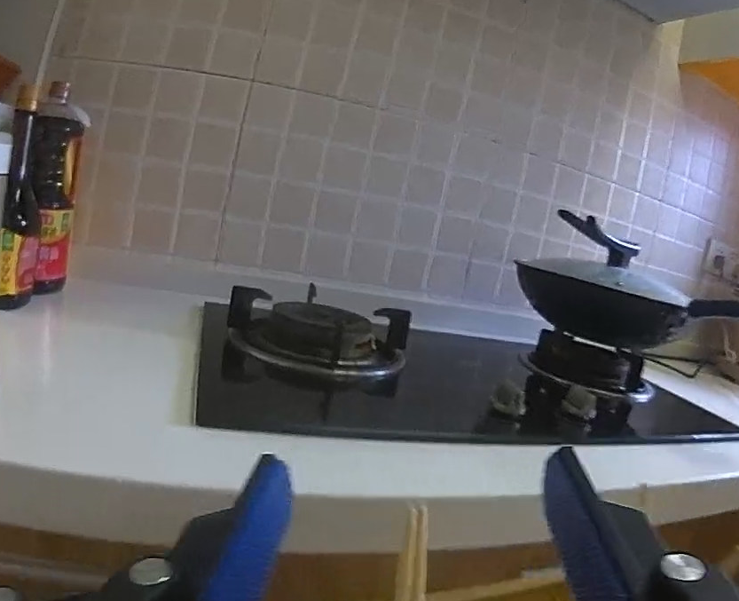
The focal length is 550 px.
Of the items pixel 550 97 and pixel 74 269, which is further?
pixel 550 97

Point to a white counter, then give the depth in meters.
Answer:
(66, 415), 0.364 meters

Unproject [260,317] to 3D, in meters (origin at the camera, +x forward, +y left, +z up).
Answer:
(0.655, 0.133, -0.020)

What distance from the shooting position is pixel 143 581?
7.7 centimetres

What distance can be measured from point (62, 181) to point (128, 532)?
54.2 centimetres

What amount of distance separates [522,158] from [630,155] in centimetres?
28.1

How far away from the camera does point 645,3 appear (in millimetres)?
956

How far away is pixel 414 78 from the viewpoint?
903 millimetres

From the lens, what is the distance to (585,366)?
0.756 m

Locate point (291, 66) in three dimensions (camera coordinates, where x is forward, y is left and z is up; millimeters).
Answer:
(845, 135, 389)

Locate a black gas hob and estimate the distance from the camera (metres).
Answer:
[420, 389], 0.589 metres

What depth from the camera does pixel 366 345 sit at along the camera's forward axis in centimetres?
65.5

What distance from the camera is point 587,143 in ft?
3.353

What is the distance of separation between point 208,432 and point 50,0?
0.764 meters

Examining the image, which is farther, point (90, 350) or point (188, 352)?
point (188, 352)

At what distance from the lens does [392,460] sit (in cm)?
41.6

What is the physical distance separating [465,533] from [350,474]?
0.100 metres

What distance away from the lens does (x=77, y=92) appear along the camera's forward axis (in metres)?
0.755

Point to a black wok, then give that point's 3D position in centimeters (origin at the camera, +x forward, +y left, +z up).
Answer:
(607, 291), at (66.0, -30.7, 1.4)

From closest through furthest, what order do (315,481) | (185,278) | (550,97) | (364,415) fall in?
1. (315,481)
2. (364,415)
3. (185,278)
4. (550,97)
